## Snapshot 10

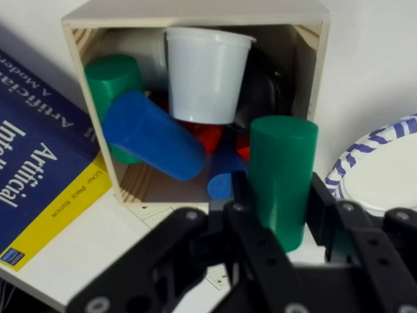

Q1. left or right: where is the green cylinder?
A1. right

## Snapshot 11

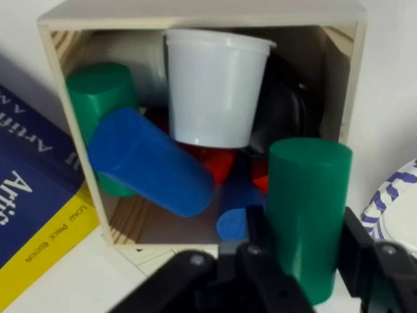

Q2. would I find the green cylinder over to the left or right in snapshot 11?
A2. right

